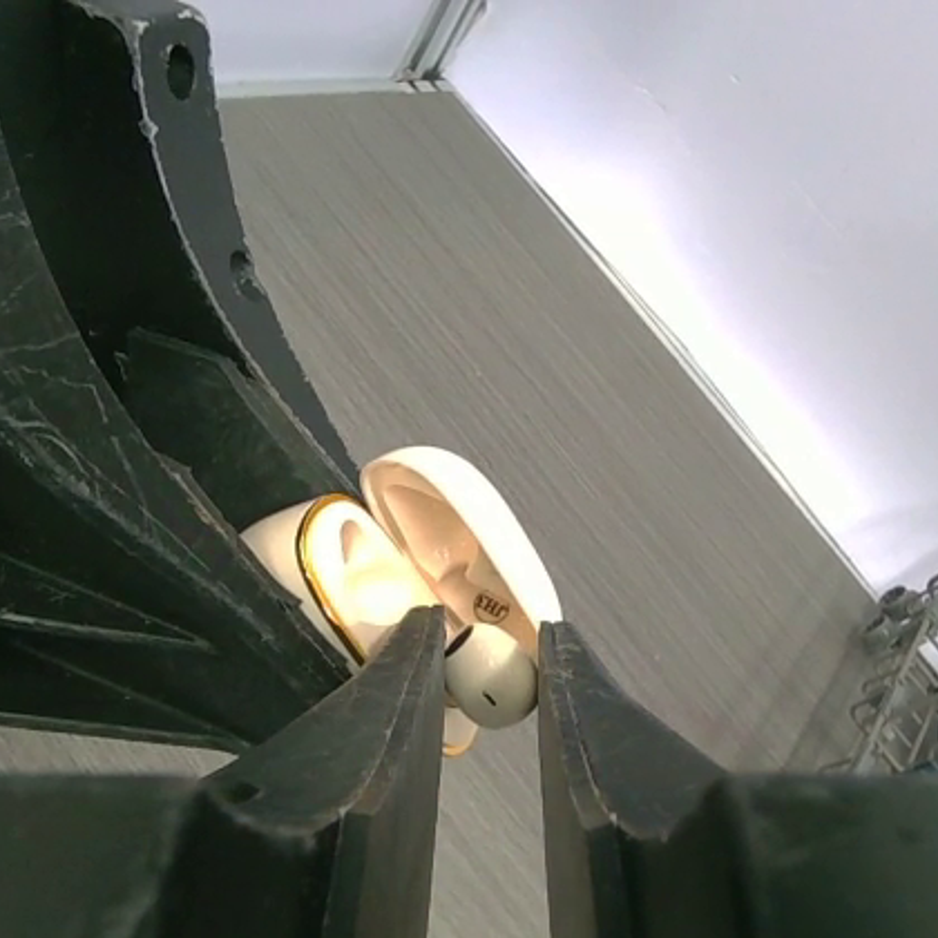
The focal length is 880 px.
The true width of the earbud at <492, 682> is 1.7 cm.
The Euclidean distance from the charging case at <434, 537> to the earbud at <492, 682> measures 2.7 cm.
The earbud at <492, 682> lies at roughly 14.5 cm from the camera.
